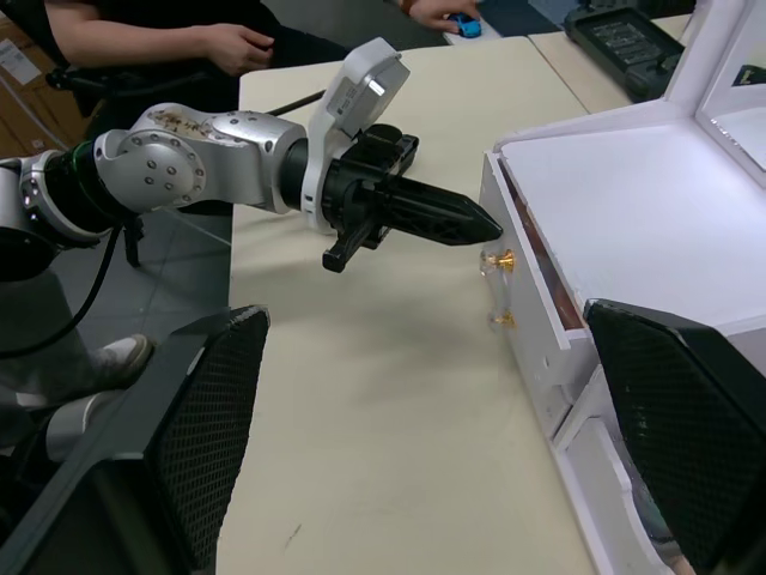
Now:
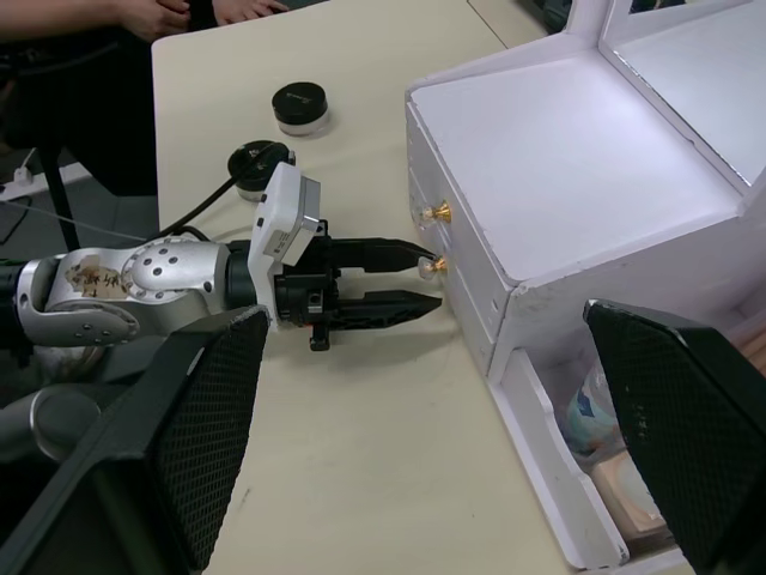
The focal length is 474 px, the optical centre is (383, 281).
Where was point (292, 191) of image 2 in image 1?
moved
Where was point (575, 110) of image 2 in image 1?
[670, 178]
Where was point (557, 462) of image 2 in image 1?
[631, 548]
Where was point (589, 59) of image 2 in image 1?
[685, 127]
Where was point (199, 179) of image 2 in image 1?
hidden
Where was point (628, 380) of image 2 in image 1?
on the gripper
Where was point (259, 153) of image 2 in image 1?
hidden
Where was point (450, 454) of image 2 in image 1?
[507, 520]
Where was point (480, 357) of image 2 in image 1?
[545, 418]
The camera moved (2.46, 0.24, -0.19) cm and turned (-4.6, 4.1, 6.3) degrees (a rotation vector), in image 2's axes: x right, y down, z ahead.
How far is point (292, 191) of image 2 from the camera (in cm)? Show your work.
In image 1: it moved, so can't triangulate
Depth by eye: about 25.2 cm
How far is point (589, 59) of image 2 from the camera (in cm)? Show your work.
In image 1: (685, 127)
Lens distortion: small
Without the rotation = (685, 127) rotated by (4.6, -4.1, -6.3) degrees = (628, 61)
Shift in x = 628 - 589 = 39 px
Pixels from centre = 628 - 383 = 245 px
Depth = (focal length * move right - pixels from centre * move ahead) / shift = (474 * 2.46 - 245 * (-0.19)) / 39 = (1166.04 - (-46.55)) / 39 = 1212.59 / 39 = 31.1 cm
